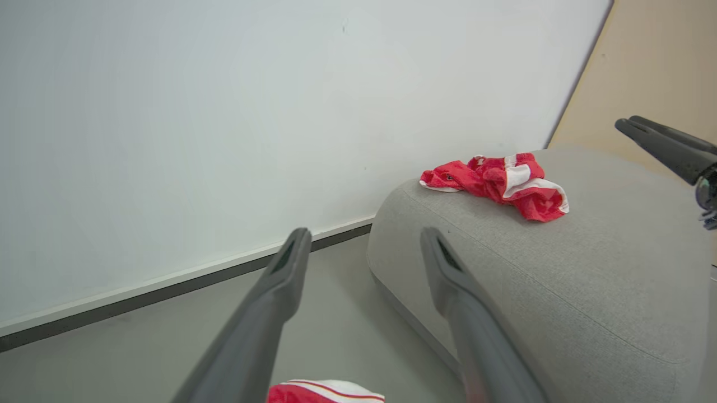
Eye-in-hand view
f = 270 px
Q1. I need to know which of the surface at column 301, row 42 and the surface at column 79, row 19 is farther from the camera.
A1. The surface at column 301, row 42.

Q2. Guess how far the surface at column 98, row 300 is from the lens. Report lengths in cm.
A2. 54.6 cm.

Q3. What's the camera depth reading for the surface at column 66, row 117 (cm)?
A3. 39.7 cm.

Q4. What's the camera depth reading for the surface at column 124, row 275 (cm)?
A4. 56.7 cm.

Q5. how far away is the surface at column 344, row 195 from the camera in this shot
Report lengths in cm.
A5. 83.9 cm.

Q6. What is the distance between the camera and the surface at column 257, row 27 (cm)?
A6. 49.0 cm.

Q7. How far would I have to move to get from the surface at column 79, row 19 to the surface at column 257, row 27 in a straight line (cm)?
A7. 25.9 cm.

Q8. The surface at column 124, row 275 is how far from the surface at column 344, row 195 (cm)?
A8. 56.9 cm.

